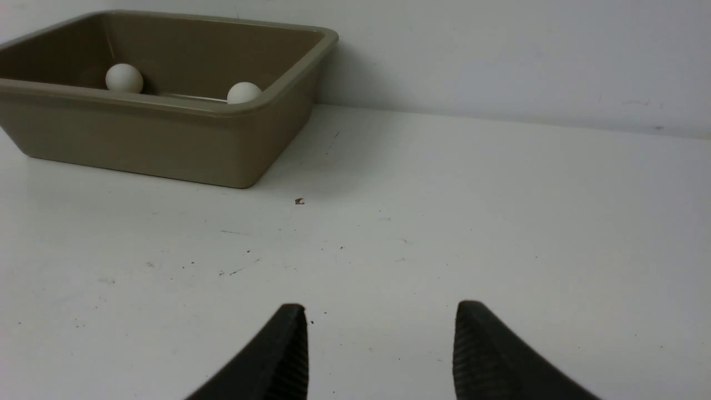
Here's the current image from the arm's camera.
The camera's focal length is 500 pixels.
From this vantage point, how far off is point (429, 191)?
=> Its depth is about 45.0 cm.
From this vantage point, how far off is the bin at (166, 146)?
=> Its depth is about 42.6 cm.
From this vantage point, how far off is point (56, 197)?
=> Its depth is about 44.0 cm.
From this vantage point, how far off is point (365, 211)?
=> Its depth is about 42.3 cm.
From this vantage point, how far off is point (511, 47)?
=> Its depth is about 53.3 cm.
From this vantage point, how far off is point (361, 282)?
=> Its depth is about 35.3 cm.
